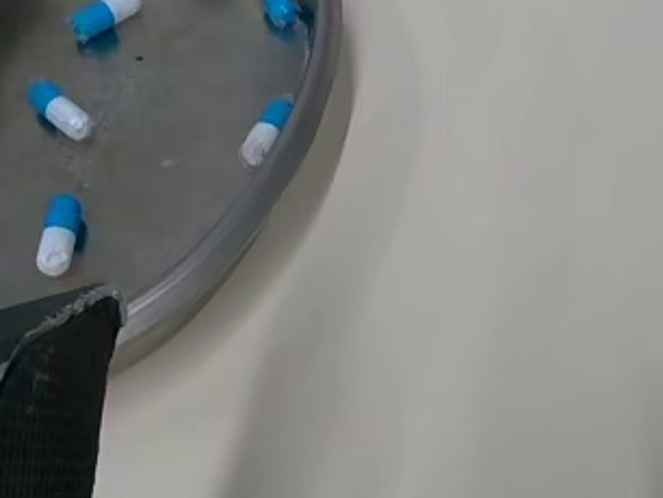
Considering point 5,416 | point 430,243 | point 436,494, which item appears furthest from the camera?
point 430,243

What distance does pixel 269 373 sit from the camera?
0.169 m

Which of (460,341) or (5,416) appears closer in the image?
(5,416)

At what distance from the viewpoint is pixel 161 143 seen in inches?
8.33

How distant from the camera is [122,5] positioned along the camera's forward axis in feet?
0.779

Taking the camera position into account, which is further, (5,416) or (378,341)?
(378,341)

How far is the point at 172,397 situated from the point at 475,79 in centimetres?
11.6

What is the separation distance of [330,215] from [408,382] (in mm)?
46

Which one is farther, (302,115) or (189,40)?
(189,40)

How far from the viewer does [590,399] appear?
16.6cm

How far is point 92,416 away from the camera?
0.297 ft

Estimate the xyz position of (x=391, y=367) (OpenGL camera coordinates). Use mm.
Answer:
(12, -24, -170)

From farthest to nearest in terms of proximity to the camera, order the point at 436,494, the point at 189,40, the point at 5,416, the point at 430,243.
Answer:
the point at 189,40
the point at 430,243
the point at 436,494
the point at 5,416

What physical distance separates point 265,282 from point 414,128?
5.9 cm

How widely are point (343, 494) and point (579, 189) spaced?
0.305 feet

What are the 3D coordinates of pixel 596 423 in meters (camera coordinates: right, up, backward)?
(0.051, -0.034, -0.163)

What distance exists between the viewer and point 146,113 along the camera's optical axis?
21.8 cm

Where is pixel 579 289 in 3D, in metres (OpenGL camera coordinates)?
(0.053, -0.009, -0.182)

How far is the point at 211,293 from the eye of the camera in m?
0.175

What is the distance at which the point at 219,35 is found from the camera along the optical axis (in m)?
0.236

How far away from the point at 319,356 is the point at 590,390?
0.178 feet

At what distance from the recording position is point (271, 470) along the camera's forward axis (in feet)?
0.514

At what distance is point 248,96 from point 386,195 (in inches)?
1.96
